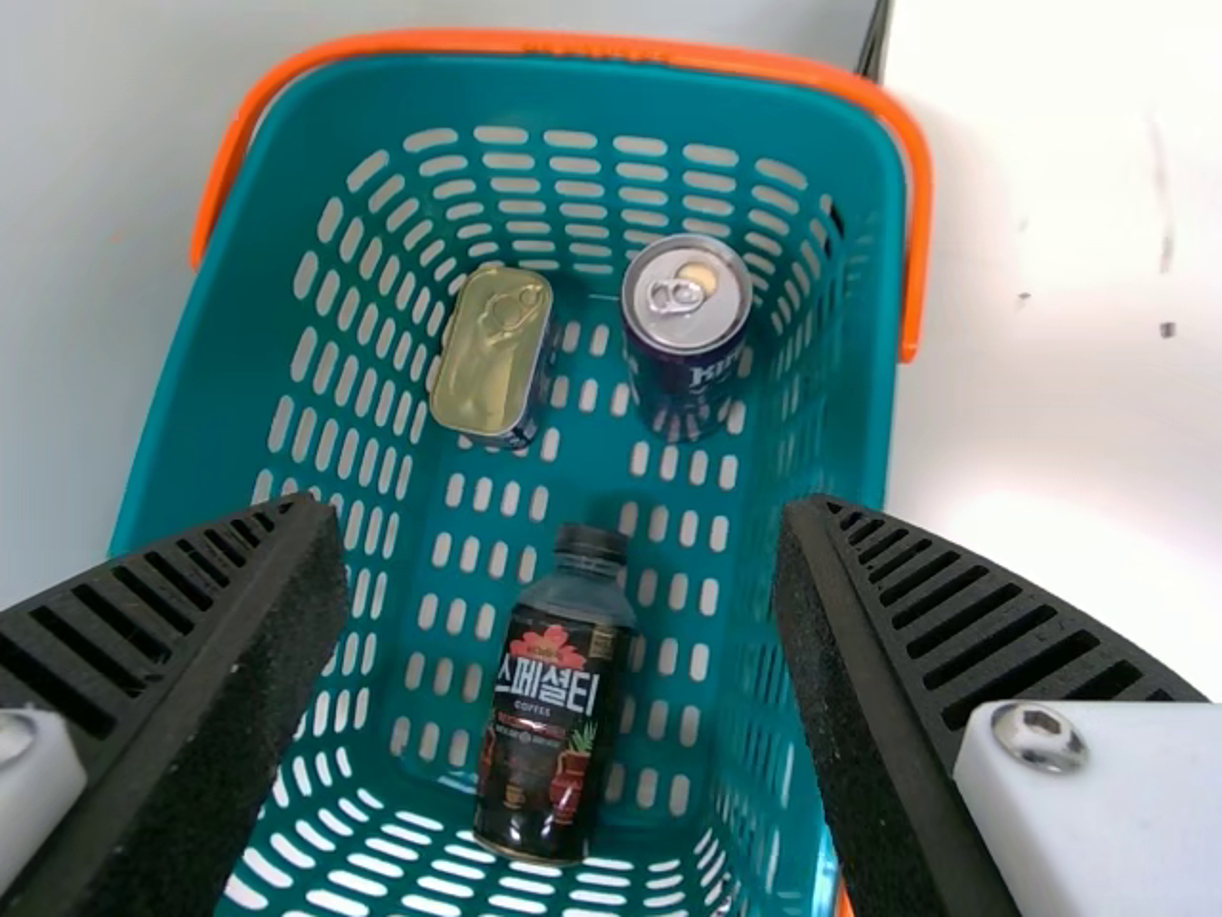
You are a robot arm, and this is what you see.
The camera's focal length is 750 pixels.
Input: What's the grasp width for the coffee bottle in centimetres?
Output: Something like 6.1 cm.
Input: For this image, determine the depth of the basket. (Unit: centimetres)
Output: 28.8 cm, roughly.
